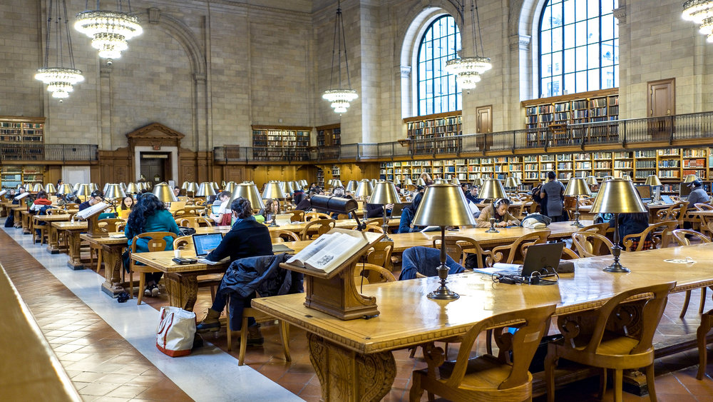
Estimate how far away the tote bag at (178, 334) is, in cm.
422.3
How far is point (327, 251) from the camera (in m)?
2.62
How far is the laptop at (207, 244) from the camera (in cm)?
496.5
